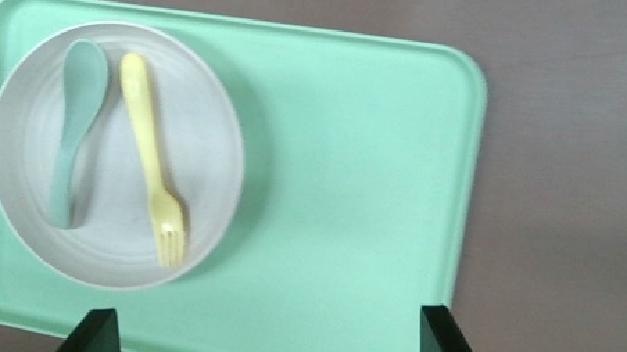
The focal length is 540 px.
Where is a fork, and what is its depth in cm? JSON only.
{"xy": [165, 209], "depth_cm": 40.1}
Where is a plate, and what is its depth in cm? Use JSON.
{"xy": [106, 251], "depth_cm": 41.5}
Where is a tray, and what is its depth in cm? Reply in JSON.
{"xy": [362, 124], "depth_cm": 38.5}
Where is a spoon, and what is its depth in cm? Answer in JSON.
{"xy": [85, 71], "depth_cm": 39.0}
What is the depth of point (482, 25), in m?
0.371
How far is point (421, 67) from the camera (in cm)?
37.6
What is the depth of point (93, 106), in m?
0.392
